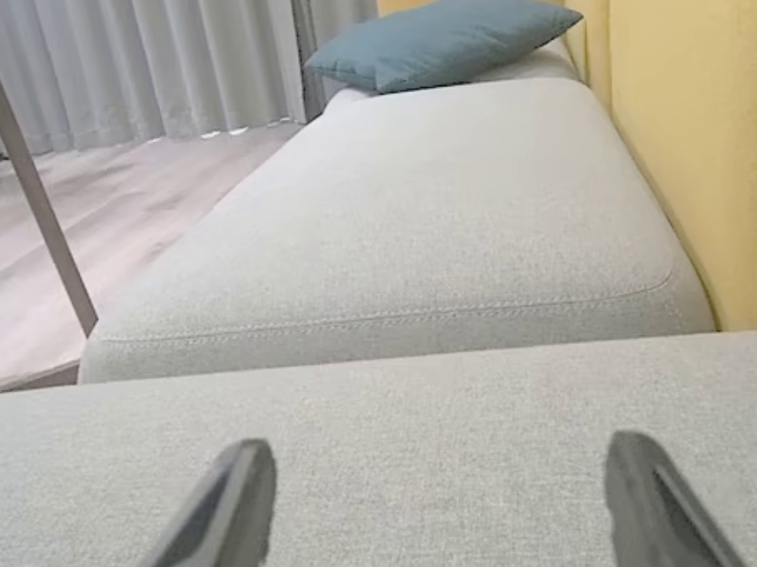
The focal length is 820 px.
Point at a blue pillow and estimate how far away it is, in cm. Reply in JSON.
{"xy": [422, 49], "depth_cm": 166.3}
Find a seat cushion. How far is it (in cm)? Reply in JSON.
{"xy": [446, 227], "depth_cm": 75.6}
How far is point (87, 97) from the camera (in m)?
3.863
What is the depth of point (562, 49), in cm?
205.0
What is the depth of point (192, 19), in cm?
366.4
